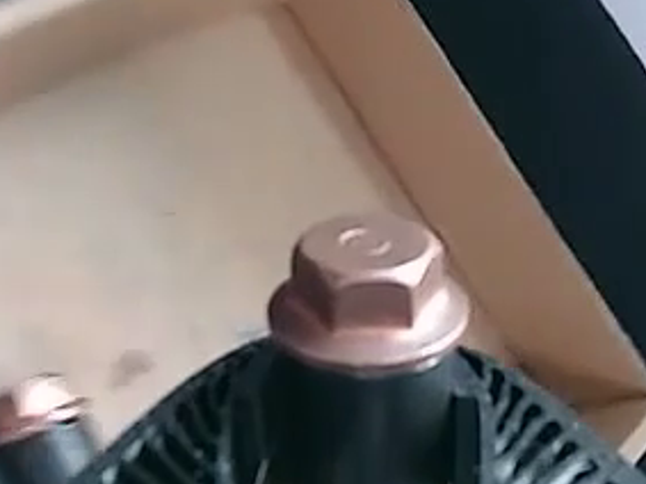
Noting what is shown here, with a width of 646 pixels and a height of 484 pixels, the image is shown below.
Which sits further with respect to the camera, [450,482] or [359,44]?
[359,44]

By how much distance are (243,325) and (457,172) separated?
0.074 metres

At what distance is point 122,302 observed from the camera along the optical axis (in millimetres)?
245

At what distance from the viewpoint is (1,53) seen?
217mm

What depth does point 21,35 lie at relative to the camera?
0.216 meters

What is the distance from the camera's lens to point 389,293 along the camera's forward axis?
0.110m

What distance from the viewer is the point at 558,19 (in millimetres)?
377

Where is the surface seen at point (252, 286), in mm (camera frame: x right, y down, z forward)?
(-18, 11, 264)

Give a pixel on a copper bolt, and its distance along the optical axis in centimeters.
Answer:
[364, 293], 11.0 centimeters

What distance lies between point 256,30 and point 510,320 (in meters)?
0.108

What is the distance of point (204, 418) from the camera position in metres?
0.113

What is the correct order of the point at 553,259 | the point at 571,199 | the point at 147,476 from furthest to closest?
the point at 571,199
the point at 553,259
the point at 147,476

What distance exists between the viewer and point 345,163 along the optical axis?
288 millimetres

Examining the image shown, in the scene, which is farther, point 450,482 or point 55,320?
point 55,320

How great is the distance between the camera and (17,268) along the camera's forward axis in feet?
0.773

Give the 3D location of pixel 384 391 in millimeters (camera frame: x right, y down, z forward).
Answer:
(7, 16, 112)

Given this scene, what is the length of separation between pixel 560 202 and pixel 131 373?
0.172 meters
